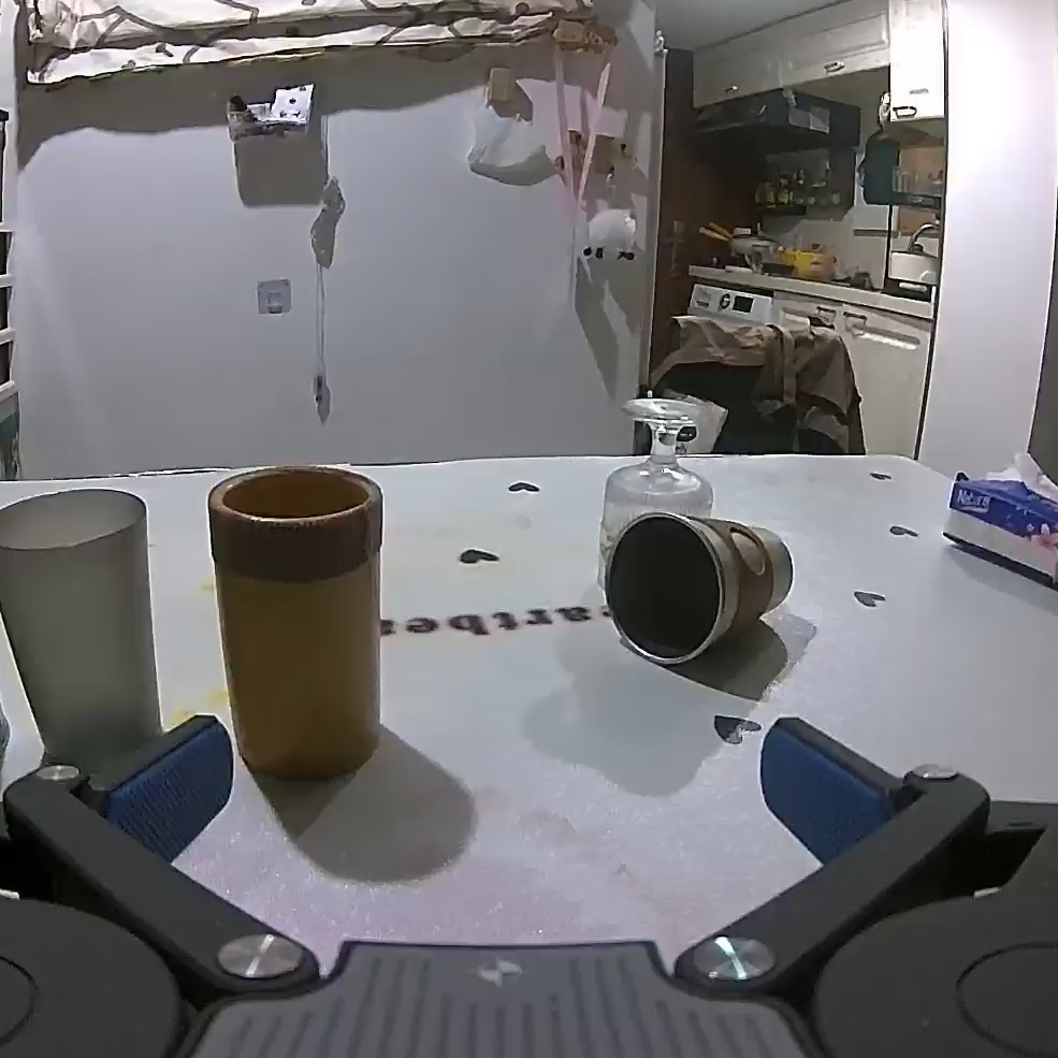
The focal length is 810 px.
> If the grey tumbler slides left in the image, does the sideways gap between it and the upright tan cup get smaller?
No
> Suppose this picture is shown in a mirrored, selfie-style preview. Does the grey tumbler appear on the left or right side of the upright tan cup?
Right
